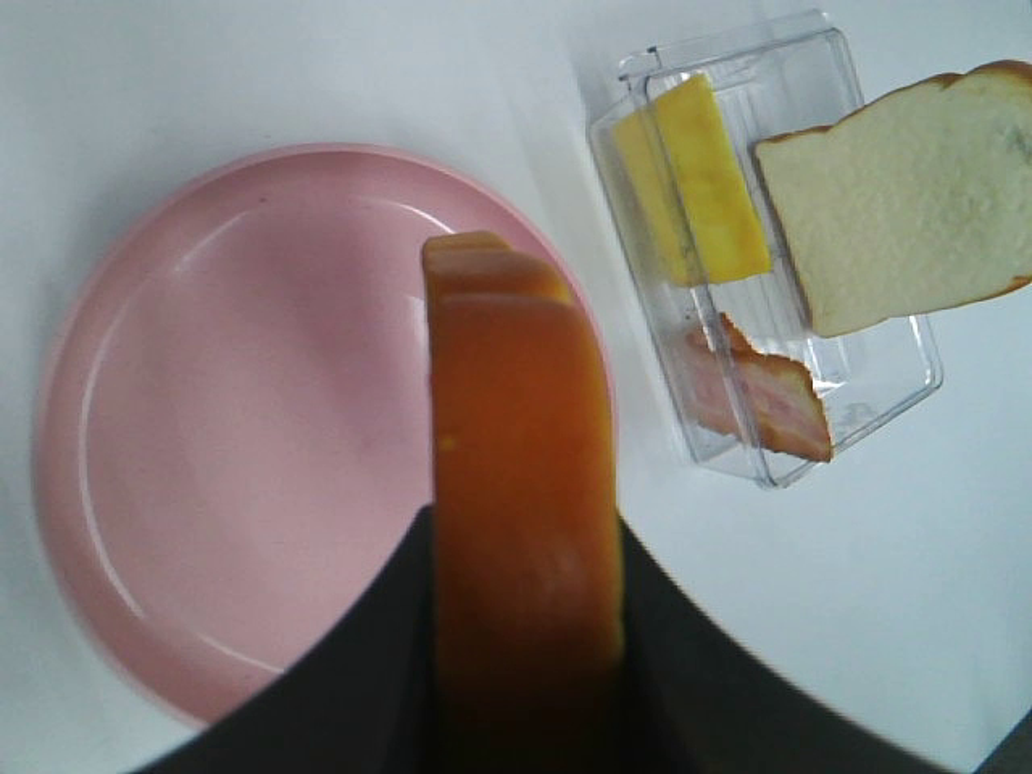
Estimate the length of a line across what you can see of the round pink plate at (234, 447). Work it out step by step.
Physical size ≈ 18.9 cm
Edge pixels: (91, 628), (422, 161)
Size in pixels = √((422 - 91)² + (628 - 161)²) = 572 px
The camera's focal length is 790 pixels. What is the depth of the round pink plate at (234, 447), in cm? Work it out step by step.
Distance from the camera = focal length × physical size / size in pixels = 790 × 18.9 / 572 = 26.1 cm
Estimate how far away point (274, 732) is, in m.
0.065
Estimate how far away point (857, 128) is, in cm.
37.5
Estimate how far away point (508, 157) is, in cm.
35.3
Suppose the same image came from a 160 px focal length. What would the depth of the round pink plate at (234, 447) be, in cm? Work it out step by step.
Distance from the camera = focal length × physical size / size in pixels = 160 × 18.9 / 572 = 5.3 cm
